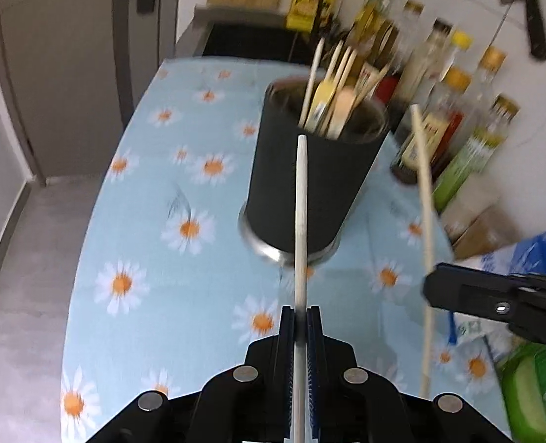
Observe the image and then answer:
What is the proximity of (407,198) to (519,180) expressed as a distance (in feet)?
0.58

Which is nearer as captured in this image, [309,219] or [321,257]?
[309,219]

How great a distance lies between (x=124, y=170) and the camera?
380mm

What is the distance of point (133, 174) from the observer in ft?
1.24

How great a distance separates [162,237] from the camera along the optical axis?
323 mm

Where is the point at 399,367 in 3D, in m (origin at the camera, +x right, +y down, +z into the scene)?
(0.126, 0.147, 0.264)

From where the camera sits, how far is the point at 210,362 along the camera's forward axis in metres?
0.25

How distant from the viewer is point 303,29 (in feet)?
3.07

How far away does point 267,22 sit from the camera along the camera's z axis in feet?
3.03

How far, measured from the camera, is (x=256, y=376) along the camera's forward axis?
77 millimetres

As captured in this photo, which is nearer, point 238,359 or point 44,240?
point 238,359

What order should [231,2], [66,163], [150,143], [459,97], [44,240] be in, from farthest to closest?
[66,163]
[44,240]
[231,2]
[150,143]
[459,97]

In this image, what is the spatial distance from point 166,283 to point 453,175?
0.40 metres

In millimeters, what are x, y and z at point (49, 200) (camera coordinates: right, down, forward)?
(-1262, -138, 1370)

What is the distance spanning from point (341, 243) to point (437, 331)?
6.16 inches

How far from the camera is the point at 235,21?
0.90m

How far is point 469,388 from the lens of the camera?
250mm

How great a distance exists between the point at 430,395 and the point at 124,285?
0.33 m

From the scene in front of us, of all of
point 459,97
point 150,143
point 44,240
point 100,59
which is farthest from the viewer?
point 44,240

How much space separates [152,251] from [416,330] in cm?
30.1

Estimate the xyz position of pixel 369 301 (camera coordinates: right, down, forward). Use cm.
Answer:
(10.4, 8.6, 31.0)

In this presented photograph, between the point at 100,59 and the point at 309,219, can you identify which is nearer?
the point at 309,219

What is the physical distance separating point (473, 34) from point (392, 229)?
380 millimetres
